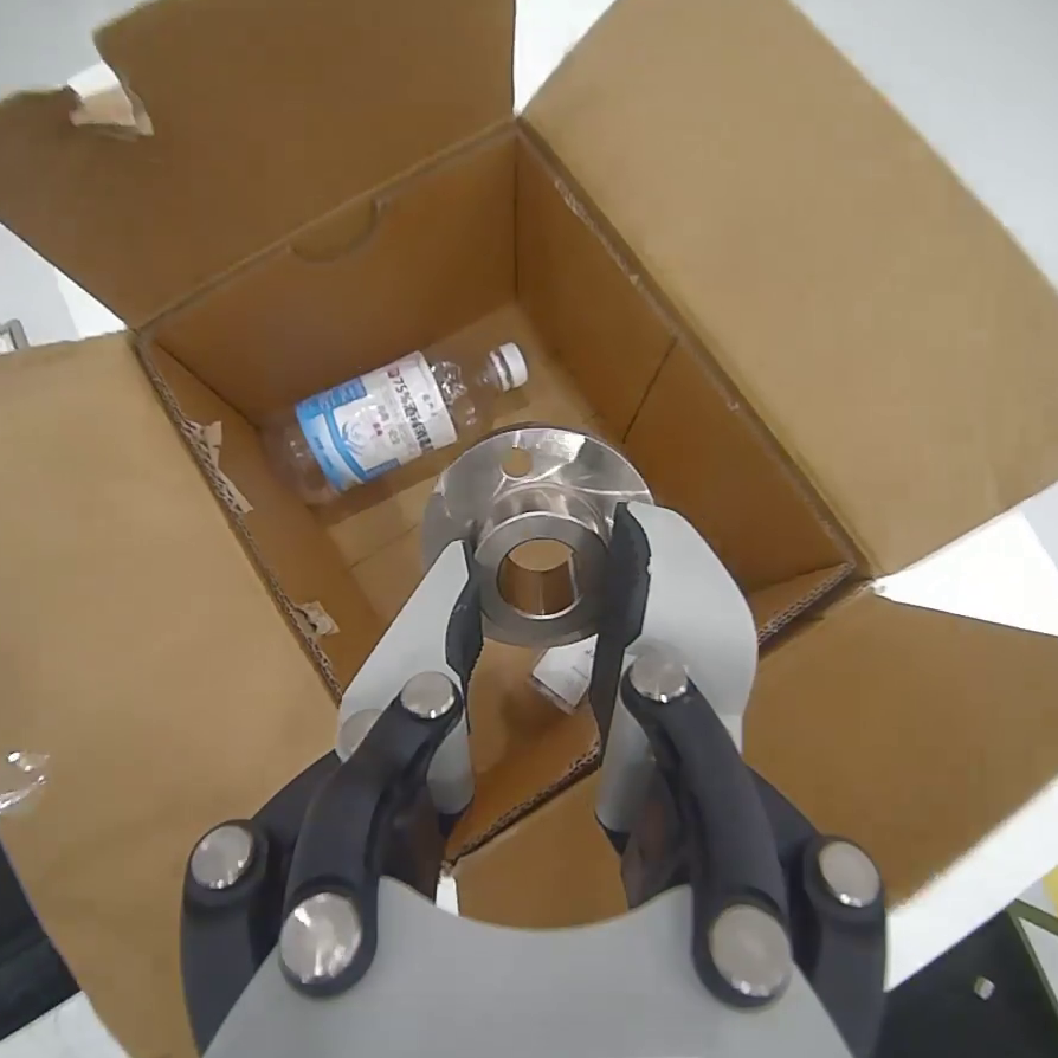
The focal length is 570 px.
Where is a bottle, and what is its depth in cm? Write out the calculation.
Pixel: (376, 421)
Edge pixels: (380, 368), (418, 457)
Size in the image = √((418 − 380)² + (457 − 368)²) = 97 px
Actual size ≈ 6.2 cm
Depth = focal length × actual size / size in the image = 570 × 6.2 / 97 = 36.4 cm
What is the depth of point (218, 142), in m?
0.215
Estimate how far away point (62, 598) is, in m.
0.216
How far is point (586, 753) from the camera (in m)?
0.253
